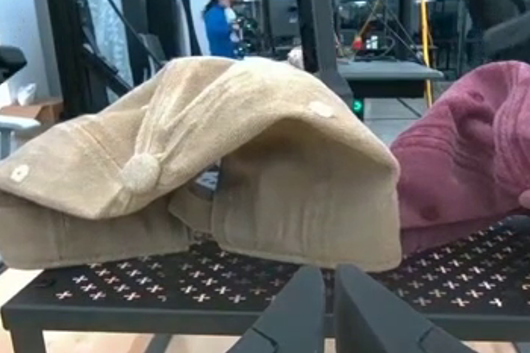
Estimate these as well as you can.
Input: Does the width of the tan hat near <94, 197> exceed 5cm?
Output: Yes.
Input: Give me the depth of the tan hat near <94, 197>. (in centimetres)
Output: 21.2
